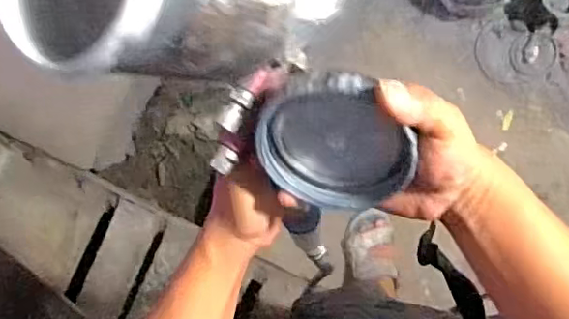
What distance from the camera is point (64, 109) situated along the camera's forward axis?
1.849 metres

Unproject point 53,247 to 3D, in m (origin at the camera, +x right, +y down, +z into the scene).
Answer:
(-0.593, 0.227, 1.480)

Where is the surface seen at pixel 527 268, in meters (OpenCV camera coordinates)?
(0.153, 0.068, 0.361)

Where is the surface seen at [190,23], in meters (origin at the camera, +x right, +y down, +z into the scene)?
(-0.039, -0.056, 0.236)

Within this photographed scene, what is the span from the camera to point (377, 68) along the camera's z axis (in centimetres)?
140.6

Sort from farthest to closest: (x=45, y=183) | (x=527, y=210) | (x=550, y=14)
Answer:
(x=45, y=183)
(x=550, y=14)
(x=527, y=210)

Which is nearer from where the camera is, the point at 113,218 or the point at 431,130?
the point at 431,130

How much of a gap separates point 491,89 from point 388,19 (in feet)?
0.946

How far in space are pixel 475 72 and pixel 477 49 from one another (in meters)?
0.054

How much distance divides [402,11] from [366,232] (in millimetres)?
523

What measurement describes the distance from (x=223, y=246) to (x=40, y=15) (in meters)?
0.224

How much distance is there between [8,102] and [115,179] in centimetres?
49.2

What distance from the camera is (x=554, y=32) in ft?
4.206

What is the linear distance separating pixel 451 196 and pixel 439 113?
68 mm

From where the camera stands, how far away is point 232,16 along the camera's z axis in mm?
253

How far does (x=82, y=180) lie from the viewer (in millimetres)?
1485

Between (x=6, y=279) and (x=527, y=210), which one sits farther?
(x=6, y=279)

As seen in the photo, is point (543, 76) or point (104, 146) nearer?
point (543, 76)

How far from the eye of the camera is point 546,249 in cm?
36.0

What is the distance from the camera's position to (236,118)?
366 millimetres

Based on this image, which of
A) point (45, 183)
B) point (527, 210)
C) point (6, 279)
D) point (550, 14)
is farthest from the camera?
point (45, 183)

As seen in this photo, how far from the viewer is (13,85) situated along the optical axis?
1.812 meters

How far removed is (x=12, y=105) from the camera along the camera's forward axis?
71.32 inches
